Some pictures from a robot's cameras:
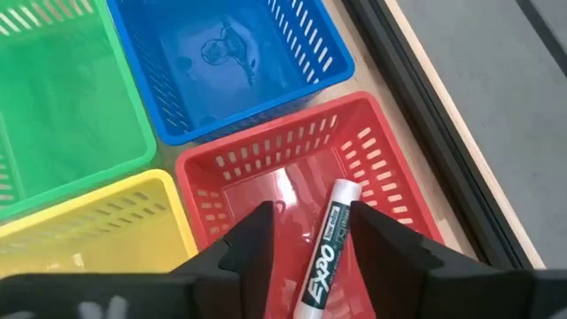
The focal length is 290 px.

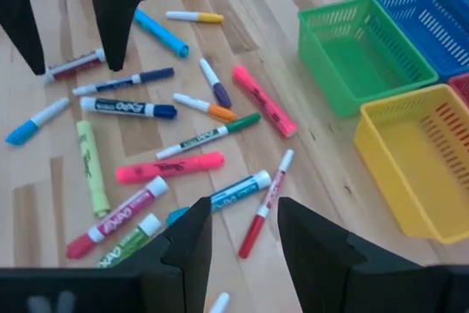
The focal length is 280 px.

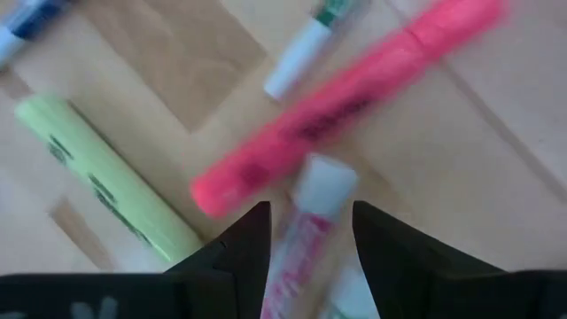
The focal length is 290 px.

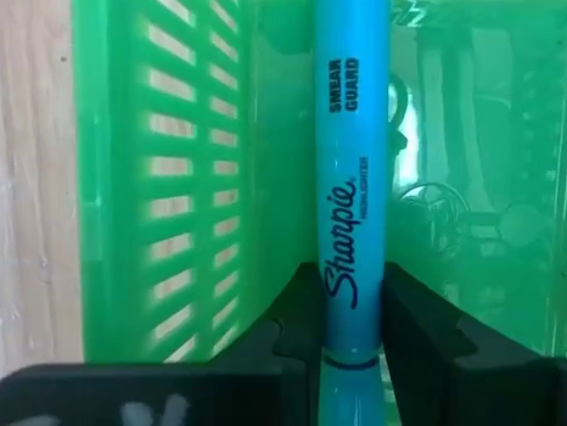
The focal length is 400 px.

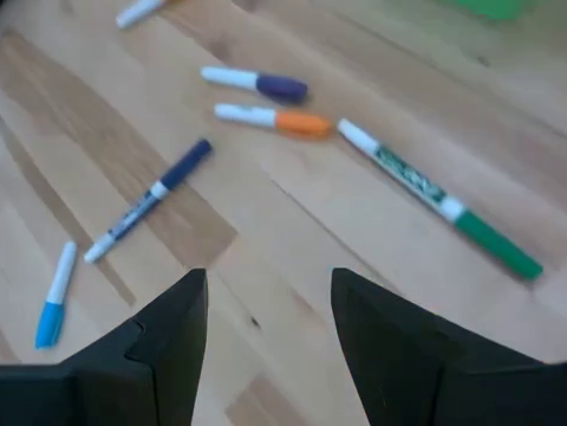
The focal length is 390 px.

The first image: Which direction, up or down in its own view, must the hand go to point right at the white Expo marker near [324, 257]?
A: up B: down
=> B
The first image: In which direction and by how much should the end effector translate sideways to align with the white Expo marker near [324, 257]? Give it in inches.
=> 0.6 inches right
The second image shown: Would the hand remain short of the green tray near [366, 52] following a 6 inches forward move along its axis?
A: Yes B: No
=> A
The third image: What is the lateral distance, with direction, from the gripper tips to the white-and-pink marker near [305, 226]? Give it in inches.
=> 0.1 inches left
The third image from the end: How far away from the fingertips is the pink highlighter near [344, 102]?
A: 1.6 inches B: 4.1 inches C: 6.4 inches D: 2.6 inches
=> A
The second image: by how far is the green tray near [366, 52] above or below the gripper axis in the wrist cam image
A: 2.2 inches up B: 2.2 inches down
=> A
